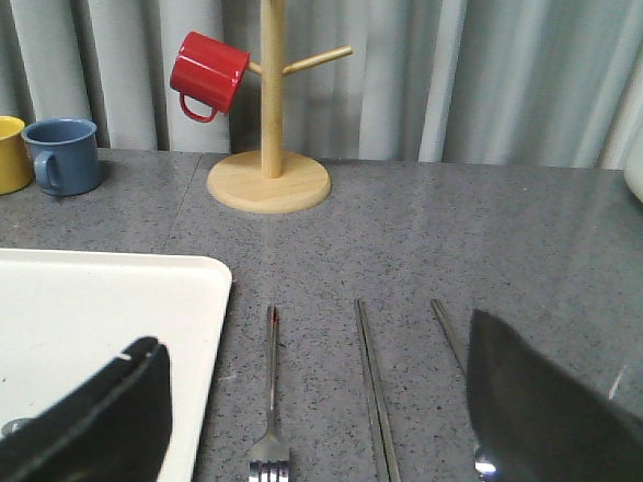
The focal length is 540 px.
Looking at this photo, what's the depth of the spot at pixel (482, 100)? 0.711 m
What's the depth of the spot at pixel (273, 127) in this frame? 0.615 m
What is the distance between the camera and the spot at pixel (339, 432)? 0.368 m
